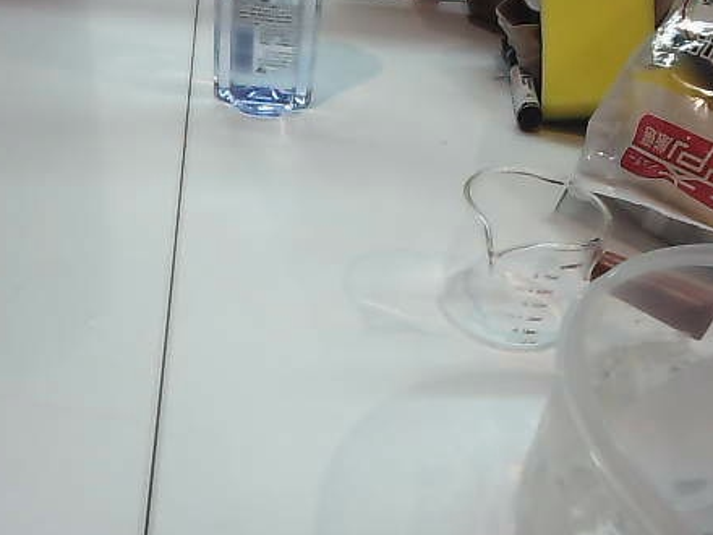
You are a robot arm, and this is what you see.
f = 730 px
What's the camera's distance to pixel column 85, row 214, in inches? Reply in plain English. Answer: Looks like 13.4 in.
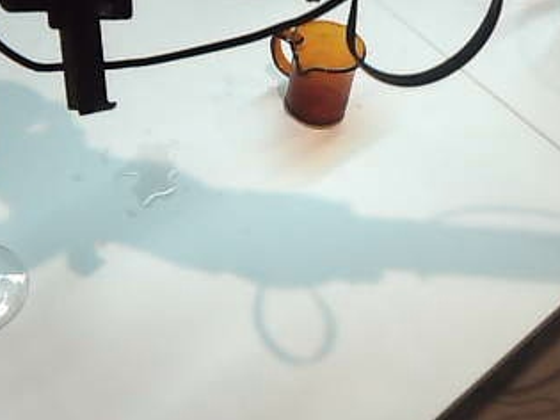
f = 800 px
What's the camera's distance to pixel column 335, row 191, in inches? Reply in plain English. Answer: Looks like 24.2 in.
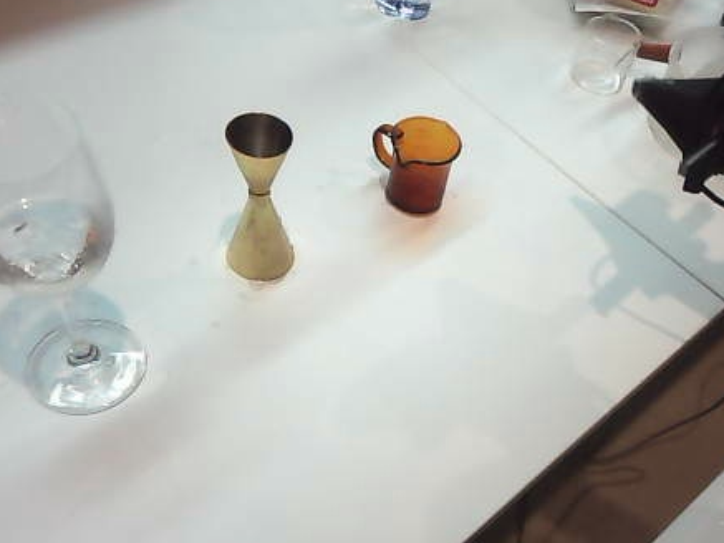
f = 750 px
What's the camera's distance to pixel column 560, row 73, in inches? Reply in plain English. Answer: Looks like 31.7 in.
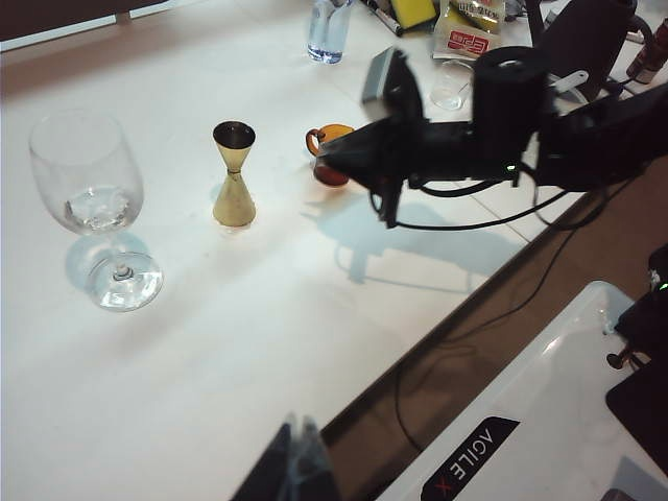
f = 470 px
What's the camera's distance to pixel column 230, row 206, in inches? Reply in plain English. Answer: Looks like 22.2 in.
